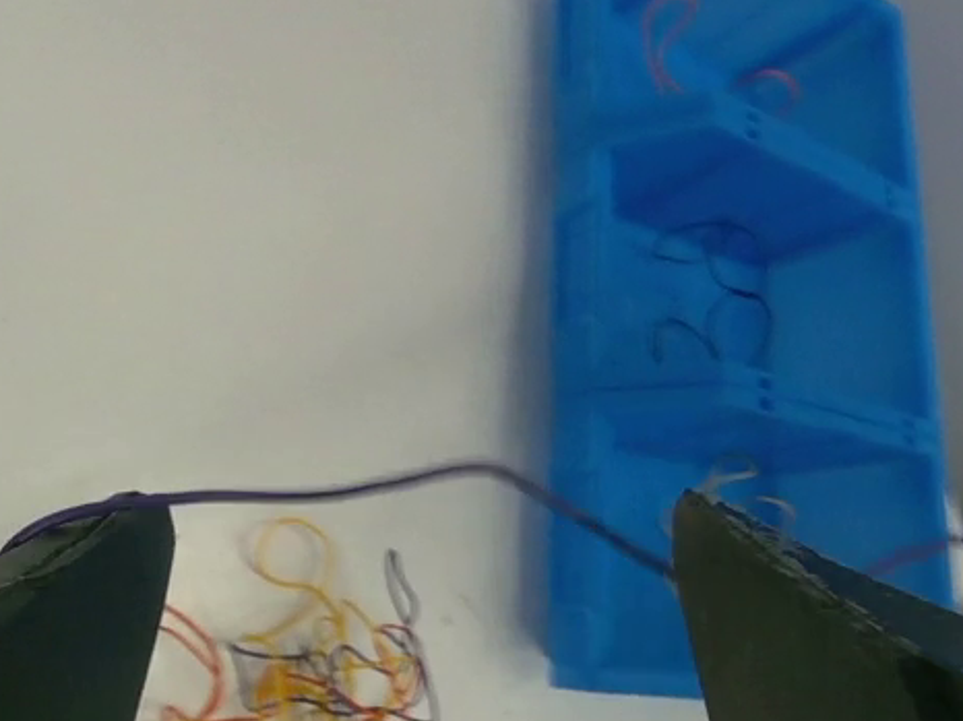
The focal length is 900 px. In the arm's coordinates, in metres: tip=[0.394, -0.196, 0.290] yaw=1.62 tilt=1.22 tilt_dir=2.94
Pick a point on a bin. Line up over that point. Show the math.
Bin: pixel (612, 412)
Spot straight below the gripper: (61, 587)
Error right in the image ~ 0.246 m
Error up in the image ~ 0.095 m
Image right, in the arm's axes = (cos(yaw), sin(yaw)) = (cos(1.62), sin(1.62)) = (-0.049, 0.999)
Image up, in the arm's axes = (-sin(yaw), cos(yaw)) = (-0.999, -0.049)
Move = error right * image right + error up * image up = 0.246 * (-0.049, 0.999) + 0.095 * (-0.999, -0.049) = (-0.107, 0.241) m
New position = tip + move = (0.394, -0.196) + (-0.107, 0.241) = (0.287, 0.045) m
Length of the move = sqrt((-0.107)**2 + 0.241**2) = 0.264 m
Lined up to begin with (within 0.02 m)? 0.264 >= 0.02, so no
